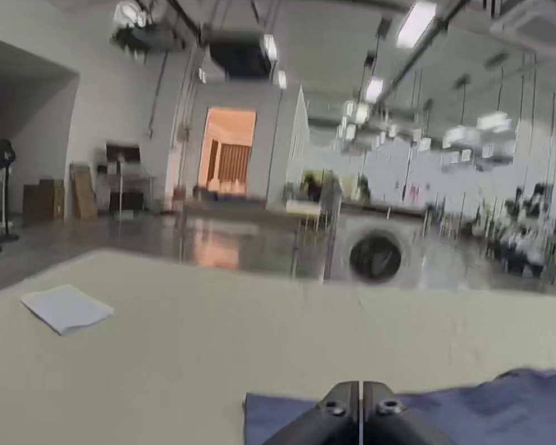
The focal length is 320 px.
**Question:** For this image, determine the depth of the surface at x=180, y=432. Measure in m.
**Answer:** 0.35

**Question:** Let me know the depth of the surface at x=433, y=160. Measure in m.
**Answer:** 7.54

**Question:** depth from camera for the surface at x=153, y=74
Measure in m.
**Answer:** 6.14

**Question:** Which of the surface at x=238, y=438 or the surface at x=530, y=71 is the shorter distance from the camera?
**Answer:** surface at x=238, y=438

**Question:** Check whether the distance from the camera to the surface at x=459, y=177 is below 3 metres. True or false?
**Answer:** False

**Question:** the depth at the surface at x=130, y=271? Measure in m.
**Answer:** 0.97

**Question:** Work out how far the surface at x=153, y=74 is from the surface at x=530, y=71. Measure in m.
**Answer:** 8.48

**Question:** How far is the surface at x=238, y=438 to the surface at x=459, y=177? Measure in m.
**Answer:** 8.65

